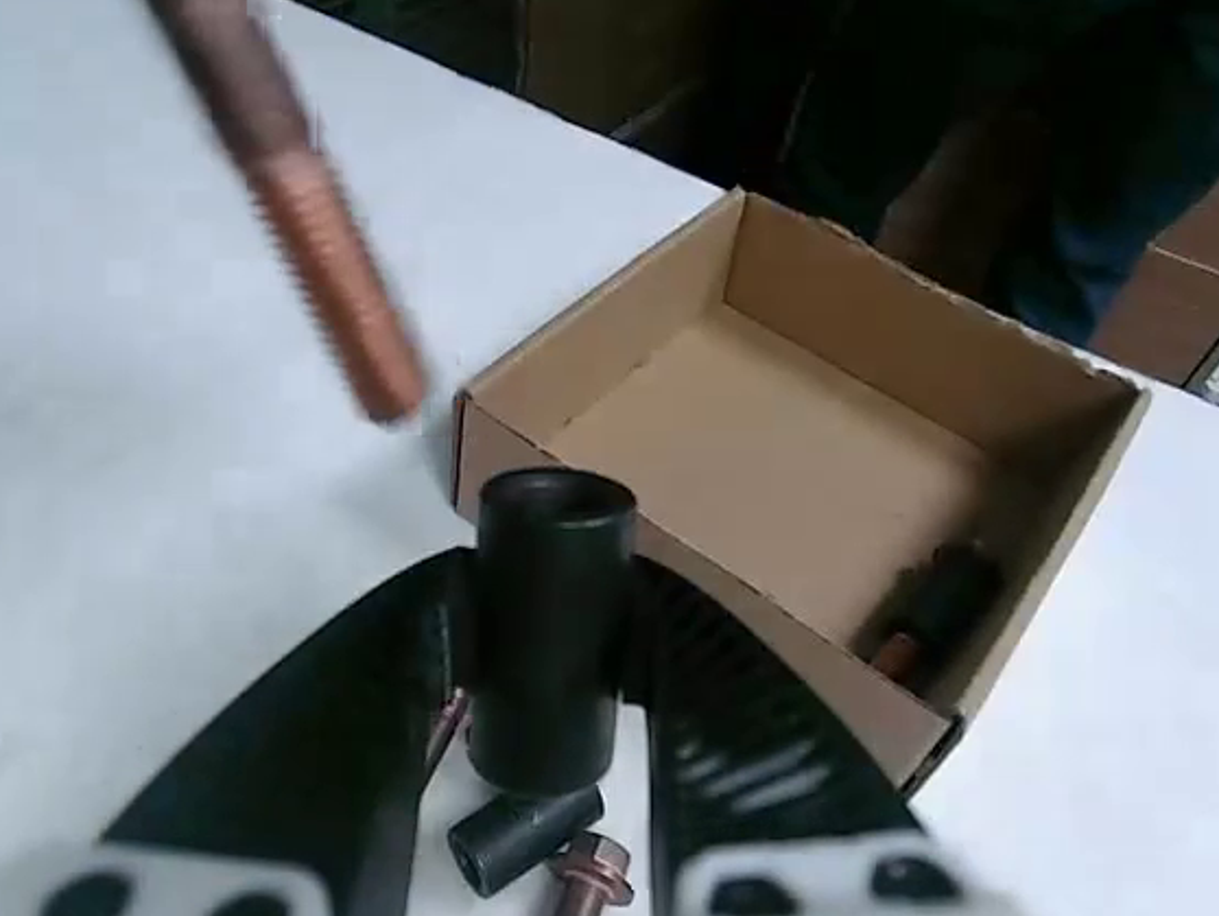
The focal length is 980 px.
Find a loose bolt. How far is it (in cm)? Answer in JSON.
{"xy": [582, 901], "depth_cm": 22.1}
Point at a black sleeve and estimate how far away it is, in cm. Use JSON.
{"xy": [545, 619], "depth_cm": 12.8}
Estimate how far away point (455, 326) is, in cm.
37.0
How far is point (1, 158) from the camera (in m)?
0.410
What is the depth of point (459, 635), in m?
0.130
